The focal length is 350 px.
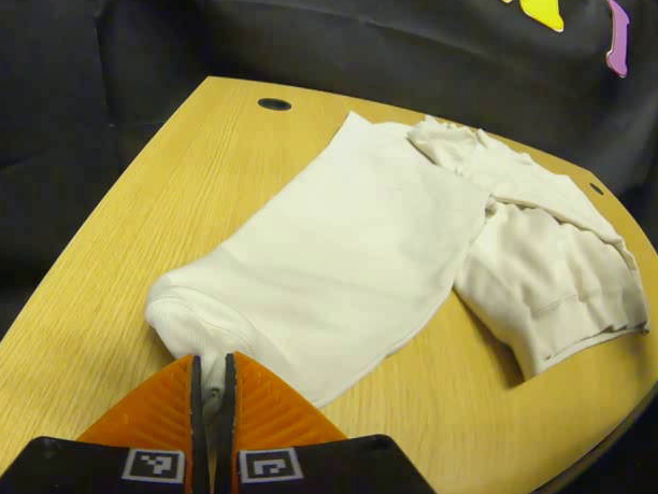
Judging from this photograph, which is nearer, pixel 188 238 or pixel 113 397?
pixel 113 397

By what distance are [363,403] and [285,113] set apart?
443mm

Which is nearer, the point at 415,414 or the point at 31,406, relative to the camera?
the point at 31,406

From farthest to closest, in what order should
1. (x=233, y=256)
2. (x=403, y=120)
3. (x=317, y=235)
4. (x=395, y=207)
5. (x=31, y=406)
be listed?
(x=403, y=120) → (x=395, y=207) → (x=317, y=235) → (x=233, y=256) → (x=31, y=406)

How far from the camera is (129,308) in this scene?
0.18m

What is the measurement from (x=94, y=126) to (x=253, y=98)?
1.204 feet

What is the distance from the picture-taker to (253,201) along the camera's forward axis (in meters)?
0.28

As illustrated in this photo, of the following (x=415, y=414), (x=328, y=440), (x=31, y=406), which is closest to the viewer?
(x=328, y=440)

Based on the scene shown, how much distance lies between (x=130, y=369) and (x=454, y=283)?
234 mm

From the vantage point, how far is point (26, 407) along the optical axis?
0.11 metres

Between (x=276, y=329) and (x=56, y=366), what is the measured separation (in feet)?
0.41

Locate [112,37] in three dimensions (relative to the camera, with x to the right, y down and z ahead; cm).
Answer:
(-39.5, -47.8, 45.9)

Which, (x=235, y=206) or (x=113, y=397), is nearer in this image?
(x=113, y=397)

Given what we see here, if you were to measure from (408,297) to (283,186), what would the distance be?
0.16 metres

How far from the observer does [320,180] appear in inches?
12.24

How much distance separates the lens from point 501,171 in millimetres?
440

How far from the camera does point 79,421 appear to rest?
0.12 m

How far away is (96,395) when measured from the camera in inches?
5.14

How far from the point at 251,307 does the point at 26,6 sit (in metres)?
0.65

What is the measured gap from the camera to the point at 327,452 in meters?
0.07

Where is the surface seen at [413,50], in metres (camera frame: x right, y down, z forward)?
(0.210, -0.439, 0.594)

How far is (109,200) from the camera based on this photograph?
0.787 feet

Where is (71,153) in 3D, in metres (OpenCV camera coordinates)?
(-0.517, -0.217, 0.533)
